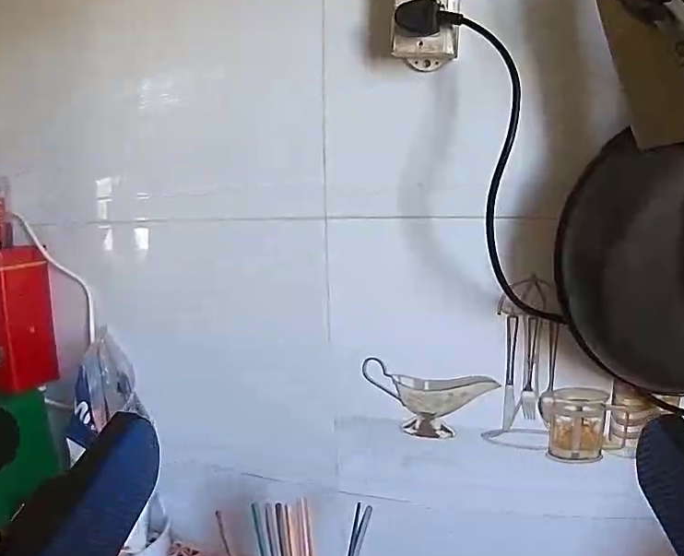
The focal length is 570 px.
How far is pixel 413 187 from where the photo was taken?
0.512m

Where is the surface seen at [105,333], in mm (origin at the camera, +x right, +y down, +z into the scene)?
(-293, 69, 659)

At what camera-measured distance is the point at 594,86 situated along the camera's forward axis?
1.424 feet

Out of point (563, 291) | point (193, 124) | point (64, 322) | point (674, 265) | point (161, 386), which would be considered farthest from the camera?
point (64, 322)

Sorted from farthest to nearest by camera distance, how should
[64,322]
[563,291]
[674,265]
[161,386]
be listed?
[64,322] > [161,386] > [563,291] > [674,265]

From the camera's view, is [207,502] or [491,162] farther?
[207,502]

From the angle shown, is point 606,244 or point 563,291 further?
point 563,291

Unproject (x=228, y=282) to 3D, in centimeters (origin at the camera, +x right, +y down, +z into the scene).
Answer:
(-12.3, 0.5, 60.5)

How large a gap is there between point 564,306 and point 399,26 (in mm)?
278

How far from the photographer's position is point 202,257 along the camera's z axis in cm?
61.3

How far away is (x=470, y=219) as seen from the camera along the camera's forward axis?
0.497m

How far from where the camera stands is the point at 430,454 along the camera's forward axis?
54.7cm

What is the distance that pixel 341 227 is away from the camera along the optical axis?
1.788 feet

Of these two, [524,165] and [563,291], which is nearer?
[563,291]

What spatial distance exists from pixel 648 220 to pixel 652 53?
12.6 centimetres

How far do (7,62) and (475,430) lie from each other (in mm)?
815

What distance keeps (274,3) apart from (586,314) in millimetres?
426

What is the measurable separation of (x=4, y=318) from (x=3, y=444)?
611 mm

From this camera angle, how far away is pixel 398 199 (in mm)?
519

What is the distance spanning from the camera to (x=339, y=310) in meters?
0.559

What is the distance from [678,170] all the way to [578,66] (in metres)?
0.143

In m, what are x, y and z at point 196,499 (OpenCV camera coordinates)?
(-0.190, 0.283, 0.678)

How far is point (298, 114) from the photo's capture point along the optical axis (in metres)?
0.544
